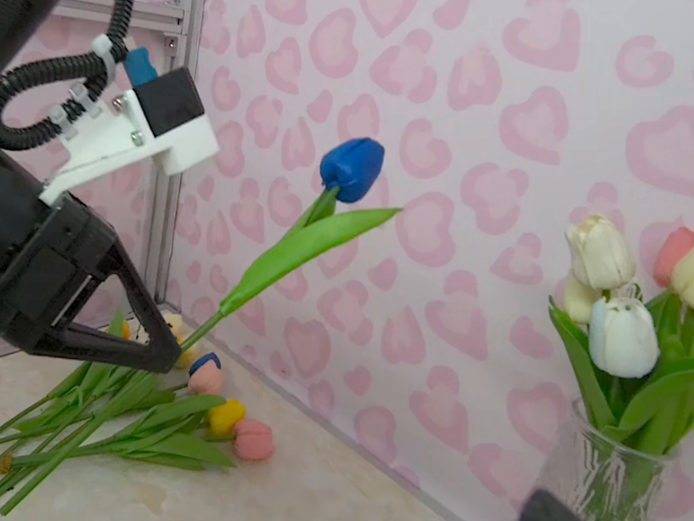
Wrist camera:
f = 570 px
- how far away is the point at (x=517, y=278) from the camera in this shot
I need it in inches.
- Depth: 22.7 in.
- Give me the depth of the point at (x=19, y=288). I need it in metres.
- It's about 0.215 m away.
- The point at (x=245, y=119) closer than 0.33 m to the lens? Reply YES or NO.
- NO.
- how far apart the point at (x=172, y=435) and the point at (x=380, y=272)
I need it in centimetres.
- That's roughly 27.2 cm.
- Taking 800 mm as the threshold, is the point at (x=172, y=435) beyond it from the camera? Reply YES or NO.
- NO.
